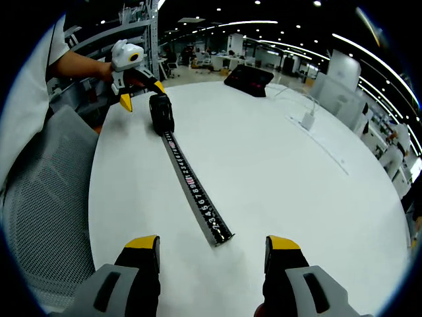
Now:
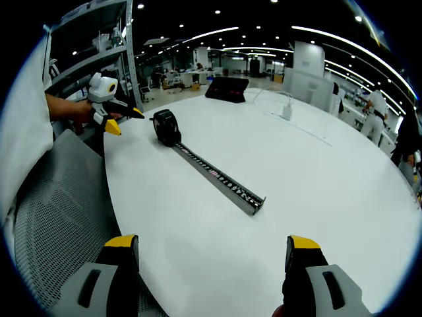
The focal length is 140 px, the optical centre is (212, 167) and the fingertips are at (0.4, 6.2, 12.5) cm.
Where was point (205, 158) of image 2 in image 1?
[189, 157]
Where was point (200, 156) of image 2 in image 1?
[185, 155]
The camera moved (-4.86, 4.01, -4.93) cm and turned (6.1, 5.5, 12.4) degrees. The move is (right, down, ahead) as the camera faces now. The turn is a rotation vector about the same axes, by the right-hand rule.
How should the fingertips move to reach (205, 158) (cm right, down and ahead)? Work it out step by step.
Match in image 1: (189, 157)
Lens distortion: small
Without the rotation = (189, 157) rotated by (-6.1, -5.5, -12.4) degrees = (175, 179)
Shift in x = 175 - 205 = -30 px
Pixels from centre = 175 - 212 = -37 px
Depth = (focal length * move right - pixels from centre * move ahead) / shift = (140 * (-4.86) - (-37) * (-4.93)) / (-30) = (-680.4 - 182.41) / (-30) = -862.81 / (-30) = 28.8 cm
Right of the camera = (x - centre x) * depth / focal length = (205 - 212) * 28.8 / 140 = -1.4 cm
Down from the camera = (y - centre y) * depth / focal length = (158 - 167) * 28.8 / 140 = -1.9 cm
From the fingertips = (right, down, depth) - fingertips = (-1.4, -1.9, 28.8) - (0.4, 6.2, 12.5) = (-1.8, -8.1, 16.3) cm
Is that point where the fingertips would close? no
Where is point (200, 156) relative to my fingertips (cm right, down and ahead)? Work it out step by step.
Match in image 1: (185, 155)
Lens distortion: small
Without the rotation = (185, 155) rotated by (-6.1, -5.5, -12.4) degrees = (171, 177)
Shift in x = 171 - 200 = -29 px
Pixels from centre = 171 - 212 = -41 px
Depth = (focal length * move right - pixels from centre * move ahead) / shift = (140 * (-4.86) - (-41) * (-4.93)) / (-29) = (-680.4 - 202.13) / (-29) = -882.53 / (-29) = 30.4 cm
Right of the camera = (x - centre x) * depth / focal length = (200 - 212) * 30.4 / 140 = -2.6 cm
Down from the camera = (y - centre y) * depth / focal length = (156 - 167) * 30.4 / 140 = -2.4 cm
From the fingertips = (right, down, depth) - fingertips = (-2.6, -2.4, 30.4) - (0.4, 6.2, 12.5) = (-3.0, -8.6, 17.9) cm
Is that point where the fingertips would close? no
